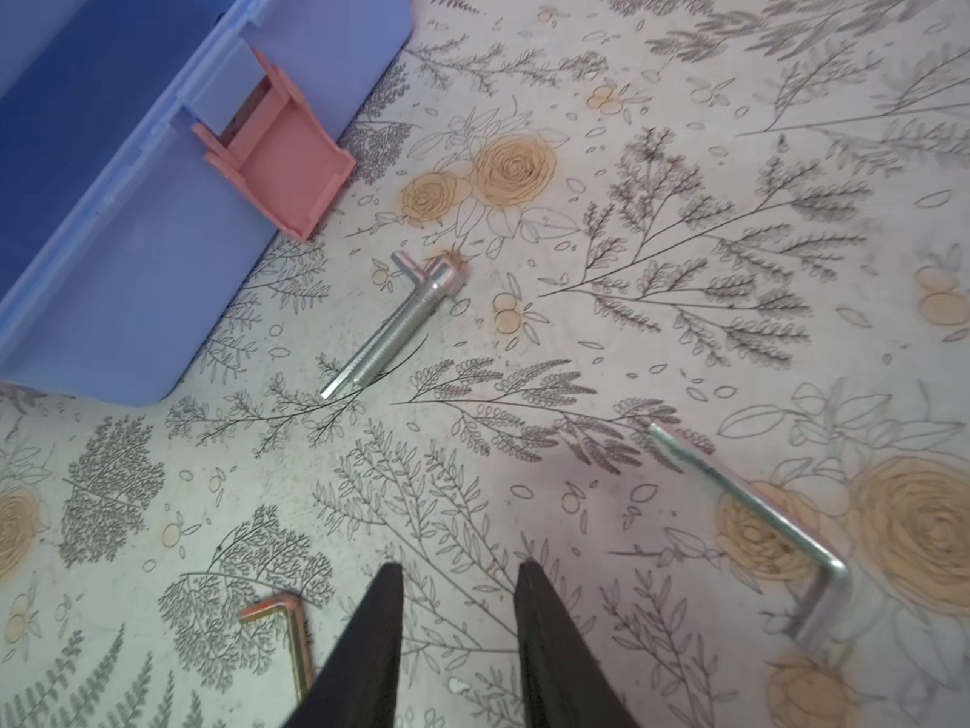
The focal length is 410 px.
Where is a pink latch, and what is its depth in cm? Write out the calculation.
Pixel: (278, 158)
Opposite edges: (237, 189), (311, 110)
Apparent size = sqrt((311 - 237)^2 + (189 - 110)^2) = 108 px
Actual size: about 4.8 cm
Distance = focal length * actual size / apparent size = 410 * 4.8 / 108 = 18.2 cm
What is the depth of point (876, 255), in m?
0.139
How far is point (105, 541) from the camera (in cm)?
17.9
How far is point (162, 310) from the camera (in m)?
0.172
